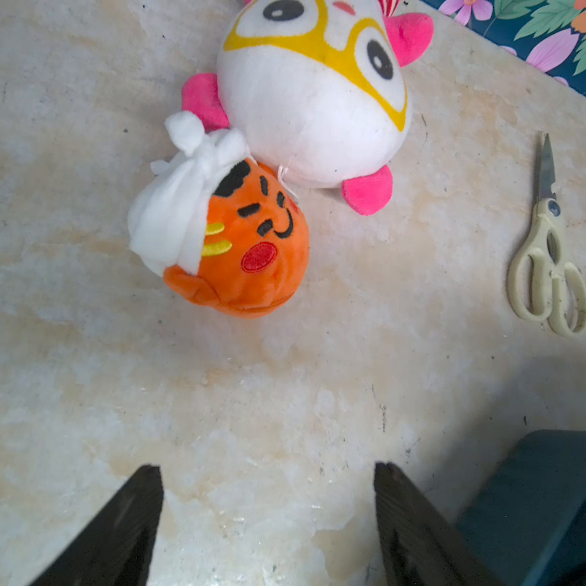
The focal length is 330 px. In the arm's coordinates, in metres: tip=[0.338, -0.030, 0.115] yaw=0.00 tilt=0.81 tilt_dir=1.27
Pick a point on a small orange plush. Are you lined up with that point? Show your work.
Small orange plush: pixel (255, 253)
Where the gripper would land if it went straight down: (220, 441)
Error right in the image ~ 0.004 m
Error up in the image ~ 0.085 m
Image right, in the arm's axes = (cos(yaw), sin(yaw)) = (cos(0.00), sin(0.00)) = (1.000, 0.000)
Image up, in the arm's axes = (-sin(yaw), cos(yaw)) = (0.000, 1.000)
Move = error right * image right + error up * image up = 0.004 * (1.000, 0.000) + 0.085 * (0.000, 1.000) = (0.004, 0.085) m
Goal = tip + move = (0.338, -0.030) + (0.004, 0.085) = (0.342, 0.055) m
Length of the move = sqrt(0.004**2 + 0.085**2) = 0.085 m
Lined up (within 0.02 m)? 0.085 >= 0.02, so no
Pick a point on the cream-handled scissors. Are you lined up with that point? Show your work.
Cream-handled scissors: pixel (557, 277)
Where the gripper would land if it went straight down: (220, 441)
Error right in the image ~ 0.292 m
Error up in the image ~ 0.118 m
Image right, in the arm's axes = (cos(yaw), sin(yaw)) = (cos(0.00), sin(0.00)) = (1.000, 0.000)
Image up, in the arm's axes = (-sin(yaw), cos(yaw)) = (0.000, 1.000)
Move = error right * image right + error up * image up = 0.292 * (1.000, 0.000) + 0.118 * (0.000, 1.000) = (0.292, 0.118) m
Goal = tip + move = (0.338, -0.030) + (0.292, 0.118) = (0.630, 0.088) m
Length of the move = sqrt(0.292**2 + 0.118**2) = 0.315 m
Lined up (within 0.02 m)? 0.315 >= 0.02, so no
